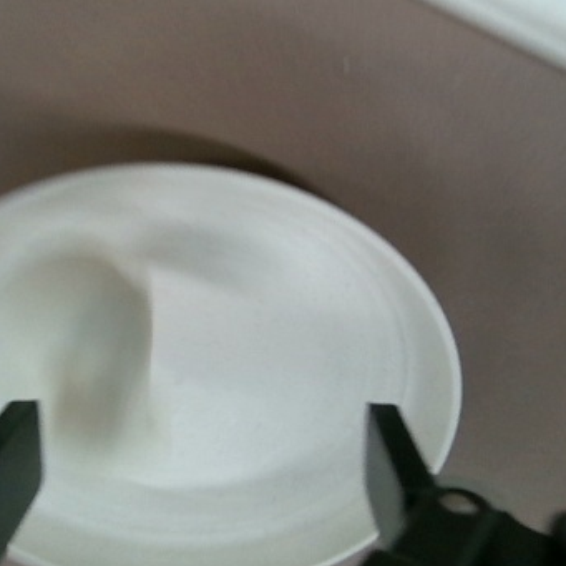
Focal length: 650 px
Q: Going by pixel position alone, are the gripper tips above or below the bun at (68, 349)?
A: Below
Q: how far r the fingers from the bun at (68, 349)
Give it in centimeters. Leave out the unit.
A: 8.5
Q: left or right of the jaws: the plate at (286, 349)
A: right
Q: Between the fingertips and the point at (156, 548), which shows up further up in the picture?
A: The fingertips
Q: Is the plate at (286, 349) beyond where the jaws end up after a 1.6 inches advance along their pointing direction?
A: Yes
